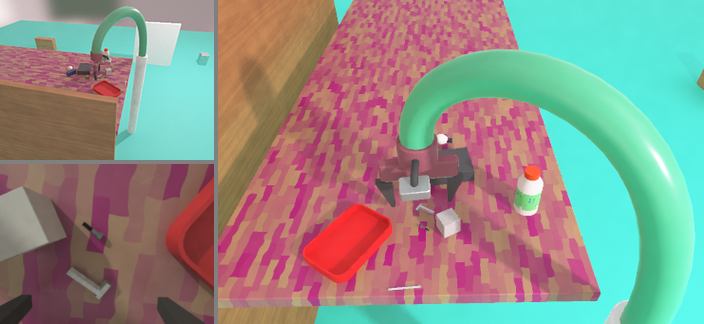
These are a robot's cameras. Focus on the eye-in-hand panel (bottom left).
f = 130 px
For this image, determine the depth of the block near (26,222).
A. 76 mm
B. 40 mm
A. 76 mm
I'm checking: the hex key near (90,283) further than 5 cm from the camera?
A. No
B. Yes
B. Yes
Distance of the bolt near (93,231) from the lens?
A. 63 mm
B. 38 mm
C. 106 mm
C. 106 mm
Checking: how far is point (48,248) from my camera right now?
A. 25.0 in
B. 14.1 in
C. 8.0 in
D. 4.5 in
D. 4.5 in
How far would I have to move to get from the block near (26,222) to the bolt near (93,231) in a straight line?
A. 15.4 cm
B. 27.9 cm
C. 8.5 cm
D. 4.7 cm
D. 4.7 cm
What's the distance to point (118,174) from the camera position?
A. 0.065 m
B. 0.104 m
B. 0.104 m
